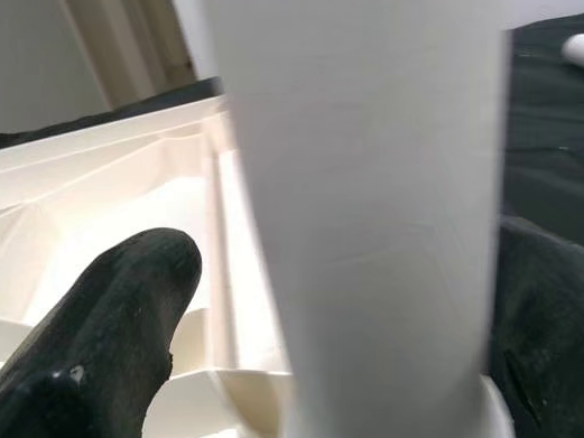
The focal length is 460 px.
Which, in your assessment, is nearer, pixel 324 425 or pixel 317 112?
pixel 317 112

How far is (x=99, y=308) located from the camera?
0.216ft

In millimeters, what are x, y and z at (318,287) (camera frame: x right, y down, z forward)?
(4, 10, 65)

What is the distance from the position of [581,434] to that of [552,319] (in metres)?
0.015

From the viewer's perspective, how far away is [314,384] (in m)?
0.078

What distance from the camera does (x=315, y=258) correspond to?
0.062 meters

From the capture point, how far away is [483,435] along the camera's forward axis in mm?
82

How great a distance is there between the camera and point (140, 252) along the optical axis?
0.270 ft

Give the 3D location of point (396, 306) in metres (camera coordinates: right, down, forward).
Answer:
(0.014, 0.012, 0.063)

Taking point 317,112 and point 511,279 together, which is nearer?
point 317,112

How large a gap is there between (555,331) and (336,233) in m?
0.037

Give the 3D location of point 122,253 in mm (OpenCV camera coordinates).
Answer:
(-30, 6, 81)

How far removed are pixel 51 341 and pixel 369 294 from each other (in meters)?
0.043

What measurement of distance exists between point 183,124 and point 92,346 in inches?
11.49

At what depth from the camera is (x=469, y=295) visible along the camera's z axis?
0.219 feet

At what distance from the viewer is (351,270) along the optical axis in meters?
0.061

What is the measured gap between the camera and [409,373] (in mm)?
69

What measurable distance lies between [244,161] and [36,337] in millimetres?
38

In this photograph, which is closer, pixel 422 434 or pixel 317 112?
pixel 317 112

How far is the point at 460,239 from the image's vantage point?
0.197 feet
